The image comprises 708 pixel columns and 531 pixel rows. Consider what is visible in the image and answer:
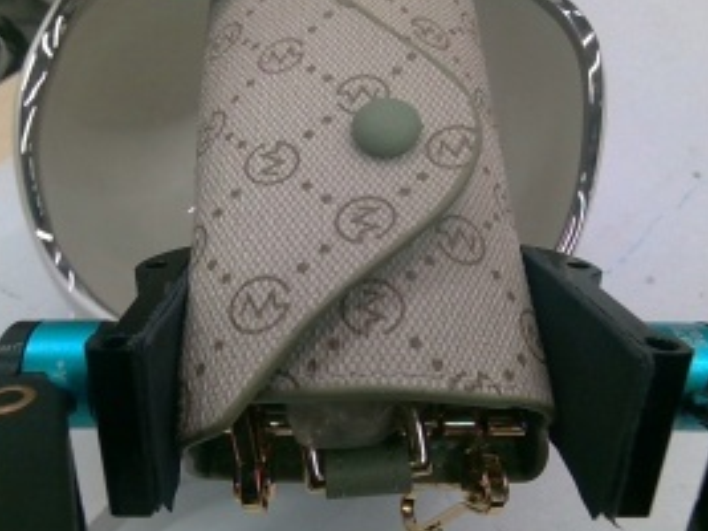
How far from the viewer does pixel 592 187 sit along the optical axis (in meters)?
0.134

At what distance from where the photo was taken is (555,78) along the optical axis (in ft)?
0.457

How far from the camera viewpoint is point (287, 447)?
3.38 inches

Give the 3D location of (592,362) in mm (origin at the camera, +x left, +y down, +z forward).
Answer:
(-33, 13, 82)

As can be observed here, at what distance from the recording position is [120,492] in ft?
0.242

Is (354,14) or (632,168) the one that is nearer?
(354,14)

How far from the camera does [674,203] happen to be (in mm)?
216

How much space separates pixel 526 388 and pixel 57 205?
9.8cm

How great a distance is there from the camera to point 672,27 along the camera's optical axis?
25.8cm

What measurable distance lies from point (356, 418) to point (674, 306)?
0.154 m

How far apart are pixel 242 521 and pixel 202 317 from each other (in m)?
0.113

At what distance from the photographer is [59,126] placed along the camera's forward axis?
12.1 centimetres

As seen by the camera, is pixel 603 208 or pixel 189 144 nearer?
pixel 189 144

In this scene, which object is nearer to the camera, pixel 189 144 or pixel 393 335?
pixel 393 335

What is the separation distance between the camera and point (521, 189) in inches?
5.84

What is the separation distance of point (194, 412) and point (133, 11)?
9.7 cm

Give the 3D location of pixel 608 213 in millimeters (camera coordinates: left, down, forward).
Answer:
(-91, -18, 215)

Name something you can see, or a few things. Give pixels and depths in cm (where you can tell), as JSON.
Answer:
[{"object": "white bowl", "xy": [120, 165], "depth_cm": 15.6}, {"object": "key pouch", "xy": [351, 219]}]
